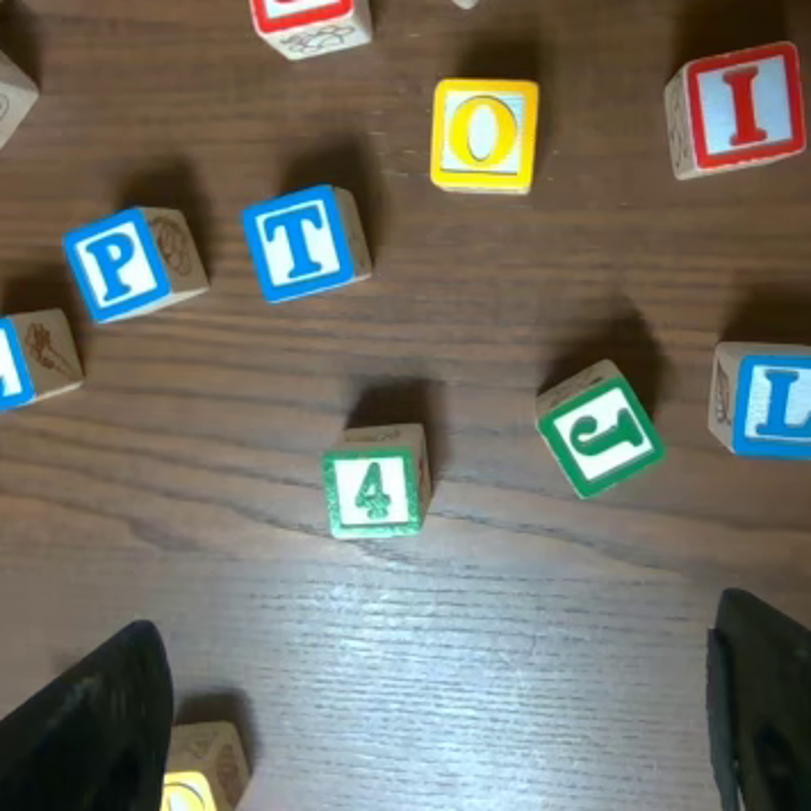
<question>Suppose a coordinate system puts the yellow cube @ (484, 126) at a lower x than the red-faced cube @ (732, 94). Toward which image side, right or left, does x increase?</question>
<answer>right</answer>
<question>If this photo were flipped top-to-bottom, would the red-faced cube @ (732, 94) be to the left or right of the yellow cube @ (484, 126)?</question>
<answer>right</answer>
